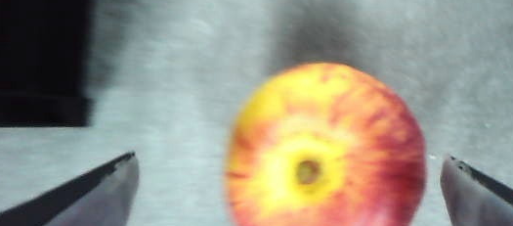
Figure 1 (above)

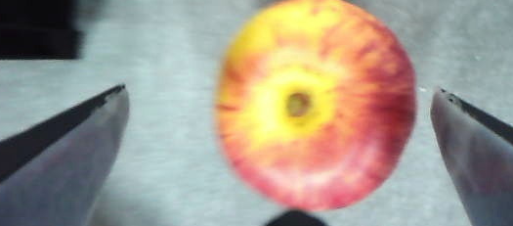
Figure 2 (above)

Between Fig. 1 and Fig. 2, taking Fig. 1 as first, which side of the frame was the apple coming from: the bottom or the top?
the bottom
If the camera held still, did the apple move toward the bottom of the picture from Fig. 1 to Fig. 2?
no
